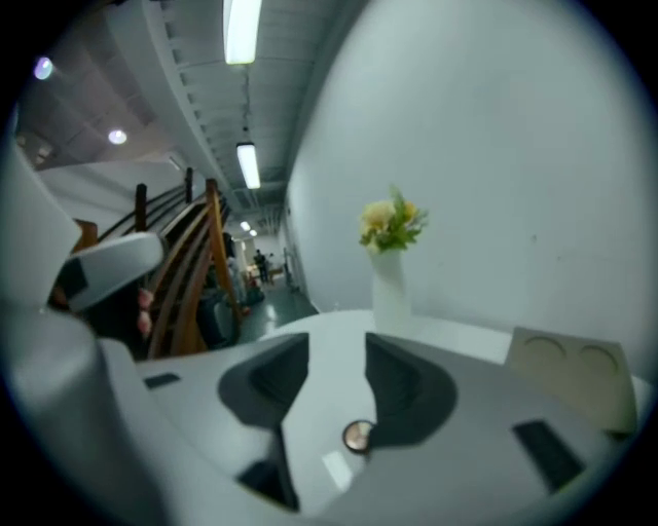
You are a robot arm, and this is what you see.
Taking depth into account, point [277, 298] and point [233, 135] are 304 centimetres apart.
Ranking point [214, 322] and point [430, 217] by depth, the farther comes out as point [214, 322].
Point [430, 217] and point [214, 322] are 202 centimetres apart.
